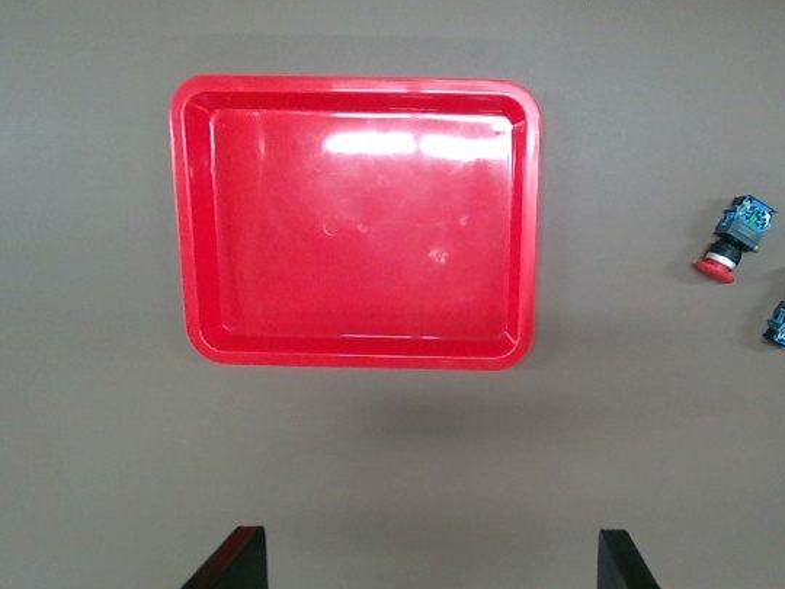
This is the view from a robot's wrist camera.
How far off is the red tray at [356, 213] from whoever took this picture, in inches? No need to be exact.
21 in
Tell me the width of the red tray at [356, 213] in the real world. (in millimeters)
331 mm
